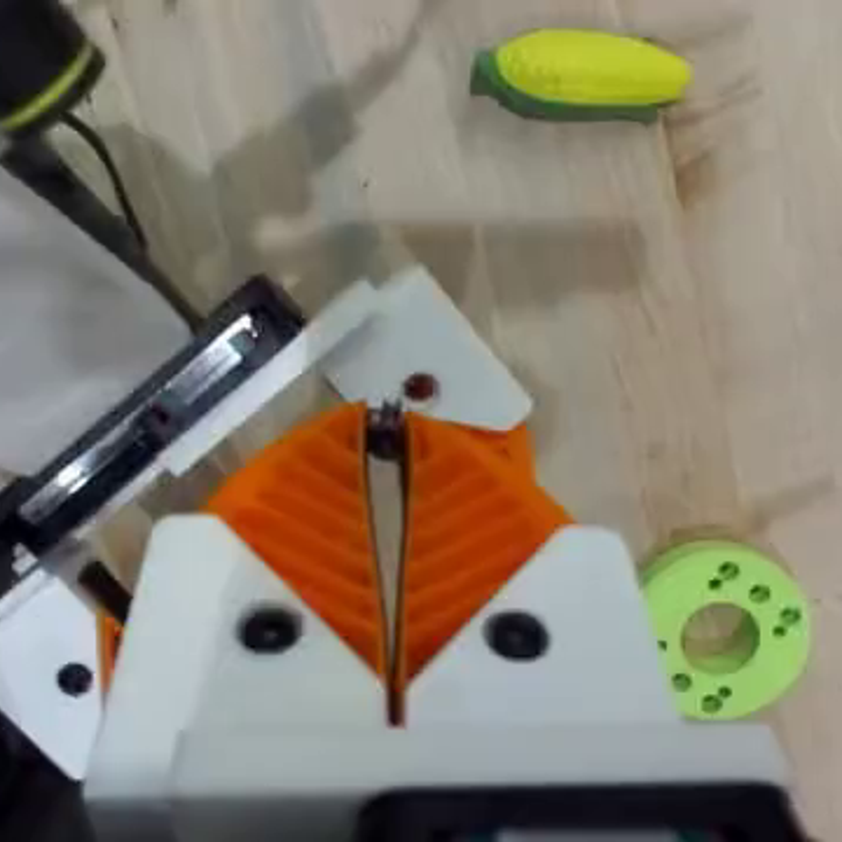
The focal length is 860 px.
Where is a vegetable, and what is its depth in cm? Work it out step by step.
Pixel: (581, 71)
Edge pixels: (471, 72), (690, 77)
Span in the image = √((690 - 471)² + (77 - 72)²) = 219 px
Real span ≈ 9.4 cm
Distance = focal length · real span / span in the image = 860 · 9.4 / 219 = 36.9 cm
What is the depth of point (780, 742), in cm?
44.5
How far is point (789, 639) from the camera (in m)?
0.412
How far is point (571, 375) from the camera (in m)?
0.409
